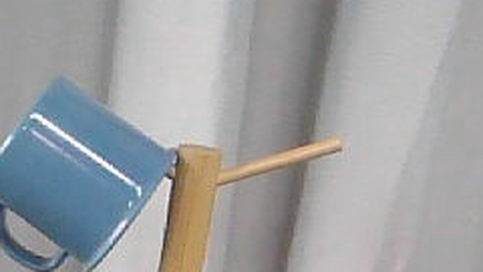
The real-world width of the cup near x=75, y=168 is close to 3 inches.
